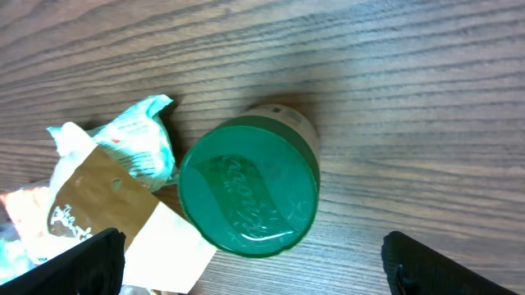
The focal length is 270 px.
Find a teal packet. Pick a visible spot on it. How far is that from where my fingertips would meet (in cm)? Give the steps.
Where the fingertips would meet: at (259, 244), depth: about 9.5 cm
Teal packet: at (132, 138), depth: about 18.2 cm
Ahead = object depth - fingertip depth = 18.2 - 9.5 = 8.7 cm
Right of the fingertips: about -8.7 cm
Down from the fingertips: about -4.0 cm
Total distance = sqrt(ahead^2 + right^2 + down^2) = sqrt(8.7^2 + (-8.7)^2 + (-4.0)^2) = 12.9 cm
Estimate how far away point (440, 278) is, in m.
0.067
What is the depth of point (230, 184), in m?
0.120
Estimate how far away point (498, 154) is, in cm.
17.1
